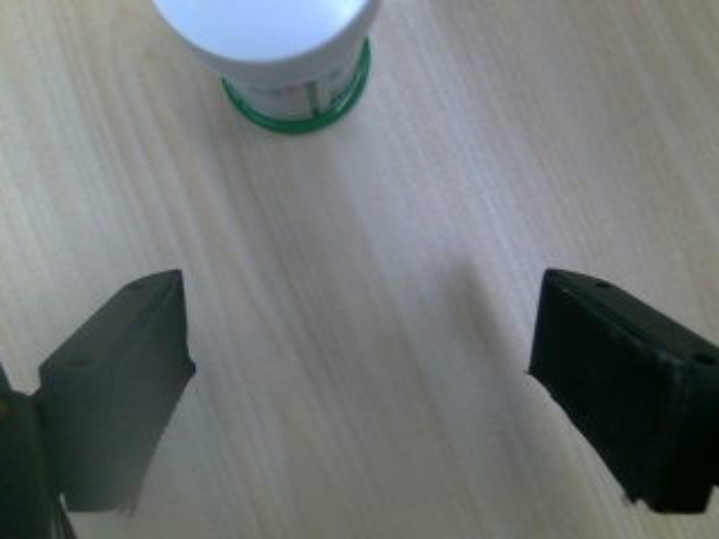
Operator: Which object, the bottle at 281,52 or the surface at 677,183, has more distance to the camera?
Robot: surface at 677,183
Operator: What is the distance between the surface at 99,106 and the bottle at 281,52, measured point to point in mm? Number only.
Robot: 81
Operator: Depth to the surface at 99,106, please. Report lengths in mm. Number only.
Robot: 127
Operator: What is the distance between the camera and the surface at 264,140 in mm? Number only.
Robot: 130
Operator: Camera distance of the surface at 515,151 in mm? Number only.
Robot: 133
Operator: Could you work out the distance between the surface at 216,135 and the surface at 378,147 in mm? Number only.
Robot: 44
